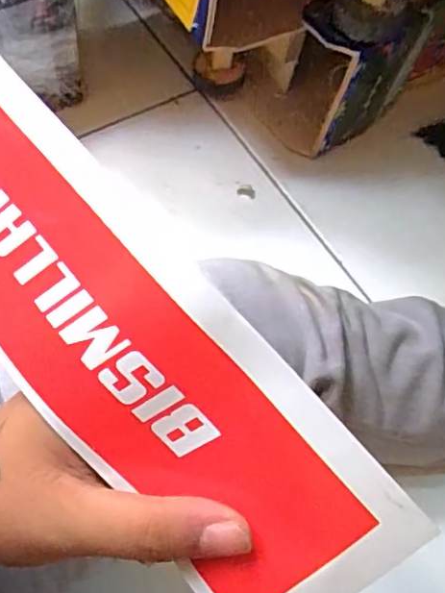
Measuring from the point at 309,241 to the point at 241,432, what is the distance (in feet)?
1.561

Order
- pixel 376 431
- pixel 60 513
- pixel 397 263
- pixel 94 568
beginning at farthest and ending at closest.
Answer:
pixel 397 263 → pixel 376 431 → pixel 94 568 → pixel 60 513

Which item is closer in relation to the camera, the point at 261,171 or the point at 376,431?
the point at 376,431

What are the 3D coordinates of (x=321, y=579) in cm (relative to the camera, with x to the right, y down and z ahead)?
(2.6, 7.6, 14.5)

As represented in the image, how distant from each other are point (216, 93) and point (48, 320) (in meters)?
0.578

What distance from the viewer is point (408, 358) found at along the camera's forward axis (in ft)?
1.398

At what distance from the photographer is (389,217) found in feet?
2.103

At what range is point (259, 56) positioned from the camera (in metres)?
0.646

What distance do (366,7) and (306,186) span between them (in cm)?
17.5

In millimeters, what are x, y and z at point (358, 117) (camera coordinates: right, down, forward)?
(145, -190, 649)

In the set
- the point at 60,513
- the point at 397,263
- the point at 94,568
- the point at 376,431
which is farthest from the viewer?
the point at 397,263

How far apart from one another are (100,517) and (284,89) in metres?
0.610

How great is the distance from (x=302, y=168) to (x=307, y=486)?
21.34 inches

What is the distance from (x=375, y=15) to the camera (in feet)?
1.757

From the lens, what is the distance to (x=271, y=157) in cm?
65.6

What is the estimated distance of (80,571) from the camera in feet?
1.062

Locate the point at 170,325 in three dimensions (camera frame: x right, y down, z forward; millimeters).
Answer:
(-15, 8, 156)

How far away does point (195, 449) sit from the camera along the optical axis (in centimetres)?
15.9

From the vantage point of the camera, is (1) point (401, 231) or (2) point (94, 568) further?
(1) point (401, 231)

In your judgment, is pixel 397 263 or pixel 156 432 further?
pixel 397 263

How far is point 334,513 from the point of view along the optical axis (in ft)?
0.481

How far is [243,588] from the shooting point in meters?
0.151
